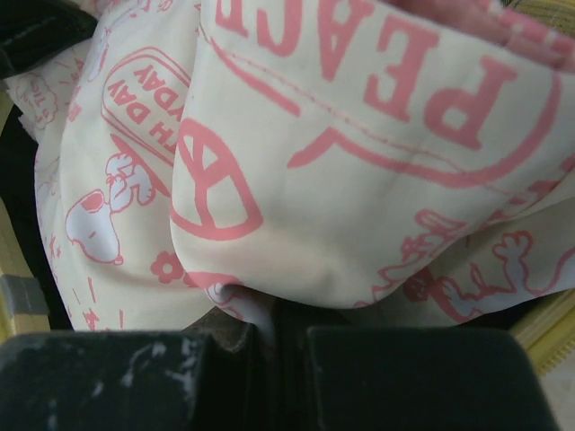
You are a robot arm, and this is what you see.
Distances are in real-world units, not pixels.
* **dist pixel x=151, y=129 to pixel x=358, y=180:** 9.2 cm
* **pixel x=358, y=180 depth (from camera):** 7.3 cm
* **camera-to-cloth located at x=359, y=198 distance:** 7.5 cm
